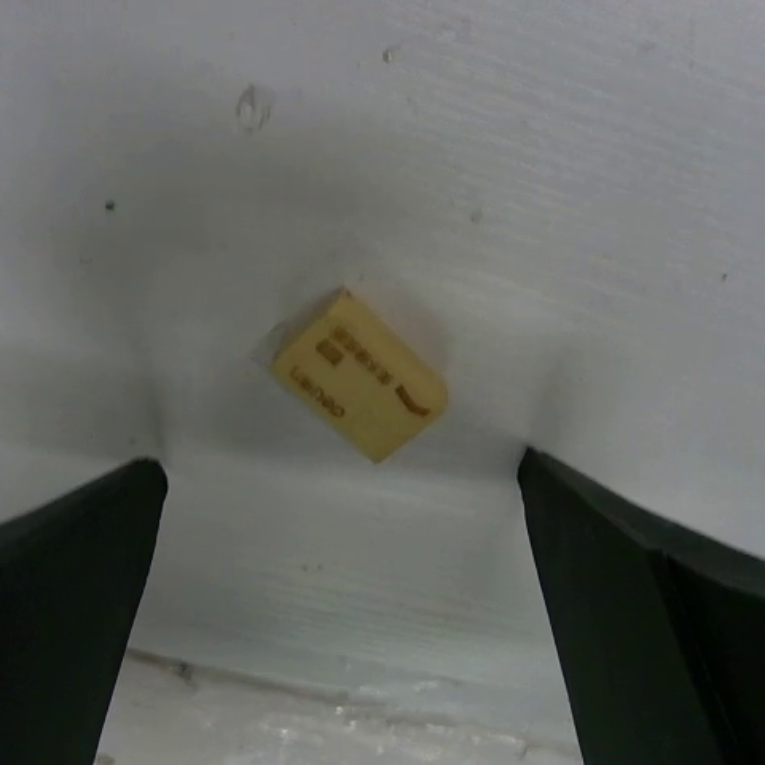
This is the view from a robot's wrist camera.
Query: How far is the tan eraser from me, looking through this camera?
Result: roughly 12.9 centimeters
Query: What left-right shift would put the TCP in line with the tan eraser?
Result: 0.5 centimeters right
